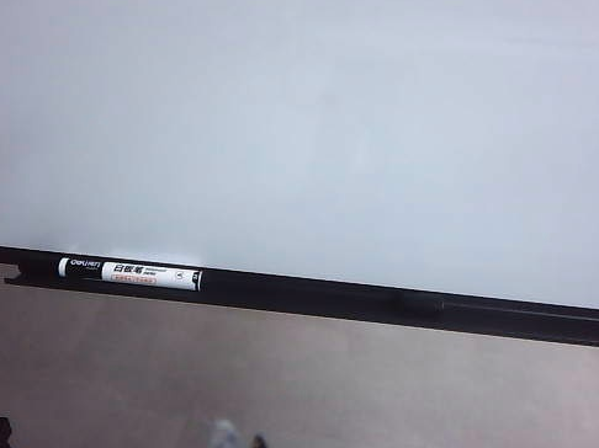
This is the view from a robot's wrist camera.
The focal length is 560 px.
**Question:** 2.2 m: is the point at x=184, y=394 farther than that from the camera?
**Answer:** no

**Question:** What's the camera depth reading for the point at x=482, y=373? No need to be exact.
**Answer:** ~1.3 m

**Question:** does the point at x=415, y=404 exceed 3 m in distance from the camera
**Answer:** no

**Question:** Camera-to-point at x=131, y=96 range? No need to be exact.
**Answer:** ~0.4 m

